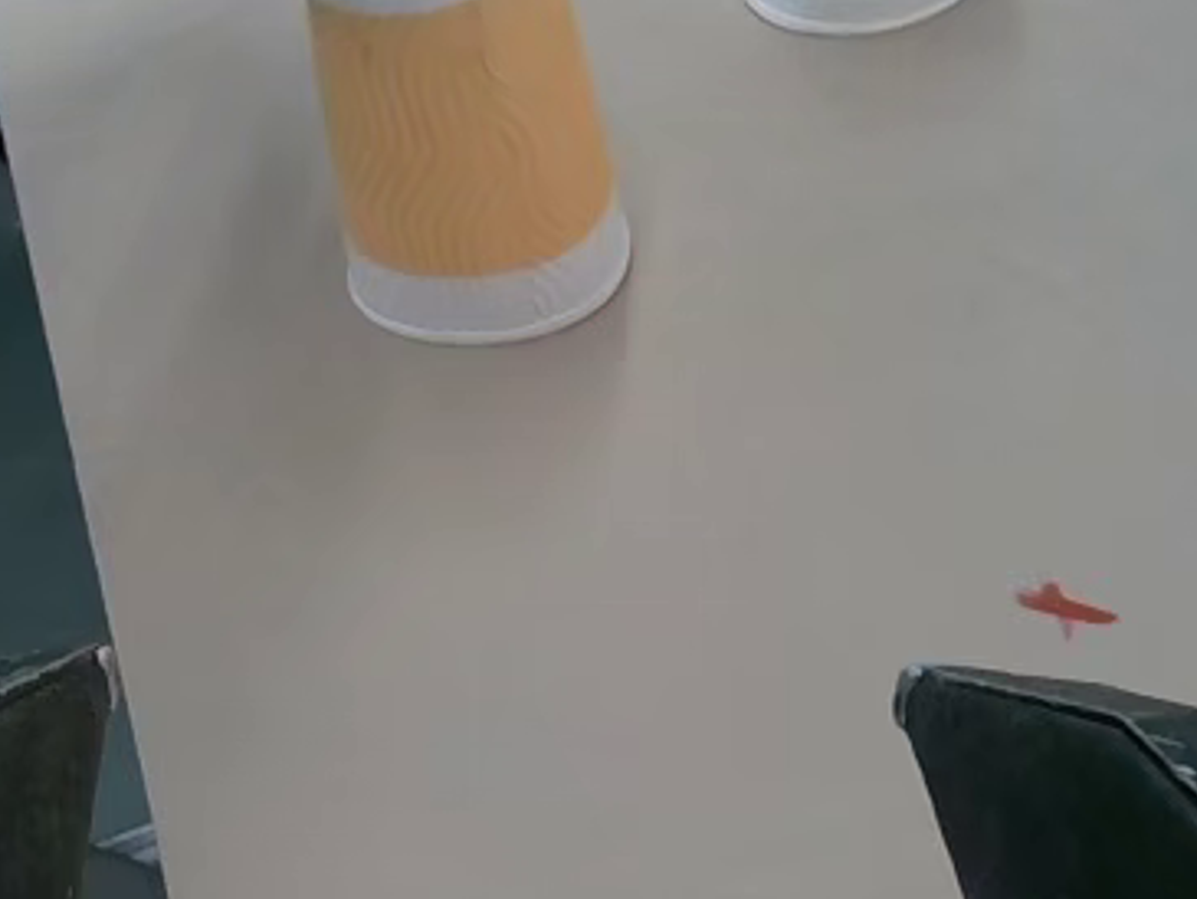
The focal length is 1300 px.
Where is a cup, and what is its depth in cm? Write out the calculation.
Location: (483, 228)
Edges: (328, 128), (591, 89)
Span in the image = √((591 − 328)² + (128 − 89)²) = 266 px
True span ≈ 5.9 cm
Distance = focal length × true span ÷ span in the image = 1300 × 5.9 ÷ 266 = 28.8 cm
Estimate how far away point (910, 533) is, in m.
0.254
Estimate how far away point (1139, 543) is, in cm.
24.3
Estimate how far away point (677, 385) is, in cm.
29.5
